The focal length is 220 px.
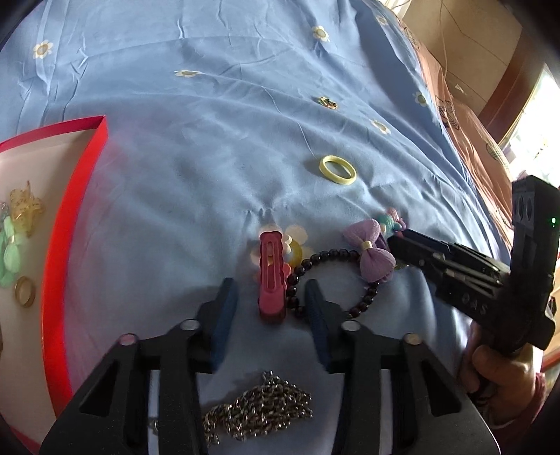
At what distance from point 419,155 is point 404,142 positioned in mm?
39

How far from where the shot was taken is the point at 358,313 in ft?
0.406

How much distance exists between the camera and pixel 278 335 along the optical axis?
0.357 ft

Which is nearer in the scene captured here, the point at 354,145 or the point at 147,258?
the point at 147,258

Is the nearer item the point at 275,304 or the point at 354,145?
the point at 275,304

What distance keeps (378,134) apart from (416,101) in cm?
35.4

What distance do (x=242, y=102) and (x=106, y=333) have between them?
259 millimetres

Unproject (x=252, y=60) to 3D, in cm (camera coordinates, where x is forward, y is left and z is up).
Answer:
(30.2, 3.1, 30.6)

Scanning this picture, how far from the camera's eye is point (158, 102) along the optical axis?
18.5 cm

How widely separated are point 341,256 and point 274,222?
55mm

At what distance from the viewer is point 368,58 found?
0.404 metres

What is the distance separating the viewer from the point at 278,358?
10.0 cm

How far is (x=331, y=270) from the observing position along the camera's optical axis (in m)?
0.143

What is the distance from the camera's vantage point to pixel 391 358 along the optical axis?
6.1 cm

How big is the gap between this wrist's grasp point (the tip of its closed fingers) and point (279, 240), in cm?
3.0

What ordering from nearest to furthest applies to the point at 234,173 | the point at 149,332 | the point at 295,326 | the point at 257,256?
the point at 149,332
the point at 295,326
the point at 257,256
the point at 234,173

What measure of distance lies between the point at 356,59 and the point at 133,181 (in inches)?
22.74

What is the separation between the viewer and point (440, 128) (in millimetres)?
397

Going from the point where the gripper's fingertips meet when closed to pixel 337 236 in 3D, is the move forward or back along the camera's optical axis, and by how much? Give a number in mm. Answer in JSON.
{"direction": "forward", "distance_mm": 30}

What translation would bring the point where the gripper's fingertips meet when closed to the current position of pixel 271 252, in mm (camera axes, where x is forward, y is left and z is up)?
(2, -1, 21)

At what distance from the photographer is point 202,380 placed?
8.6cm

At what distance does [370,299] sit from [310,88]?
0.357 metres

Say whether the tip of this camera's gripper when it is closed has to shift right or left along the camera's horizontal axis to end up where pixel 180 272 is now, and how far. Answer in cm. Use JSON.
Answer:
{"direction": "left", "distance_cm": 5.2}

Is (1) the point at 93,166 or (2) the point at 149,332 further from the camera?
(1) the point at 93,166

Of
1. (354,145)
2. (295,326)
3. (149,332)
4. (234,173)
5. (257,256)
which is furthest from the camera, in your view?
(354,145)

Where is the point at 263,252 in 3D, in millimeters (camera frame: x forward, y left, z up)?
(132, 4, -14)

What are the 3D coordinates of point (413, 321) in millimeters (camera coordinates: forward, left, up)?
(125, -108, -68)
